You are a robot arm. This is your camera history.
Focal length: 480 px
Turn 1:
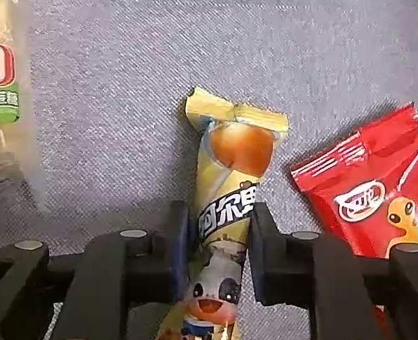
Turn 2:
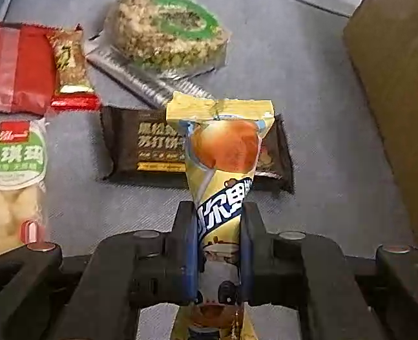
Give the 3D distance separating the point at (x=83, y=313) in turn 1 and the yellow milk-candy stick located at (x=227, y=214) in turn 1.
roughly 2.8 inches
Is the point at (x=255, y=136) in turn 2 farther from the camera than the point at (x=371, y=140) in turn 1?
no
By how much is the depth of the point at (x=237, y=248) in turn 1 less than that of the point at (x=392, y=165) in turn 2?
8.4 inches
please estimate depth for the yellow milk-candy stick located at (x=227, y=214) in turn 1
roughly 5.5 inches
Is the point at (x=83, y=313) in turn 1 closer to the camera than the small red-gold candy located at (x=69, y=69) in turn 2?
yes
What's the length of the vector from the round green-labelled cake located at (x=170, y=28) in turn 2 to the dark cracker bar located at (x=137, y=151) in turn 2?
roughly 4.1 inches
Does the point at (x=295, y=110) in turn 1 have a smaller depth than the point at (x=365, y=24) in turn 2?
yes
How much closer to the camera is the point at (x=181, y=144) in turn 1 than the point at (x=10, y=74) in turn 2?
3.8 inches
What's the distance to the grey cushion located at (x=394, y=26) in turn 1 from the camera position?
roughly 8.5 inches
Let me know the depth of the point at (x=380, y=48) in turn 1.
roughly 8.3 inches
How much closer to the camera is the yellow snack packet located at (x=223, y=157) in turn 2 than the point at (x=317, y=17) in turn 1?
2.4 inches
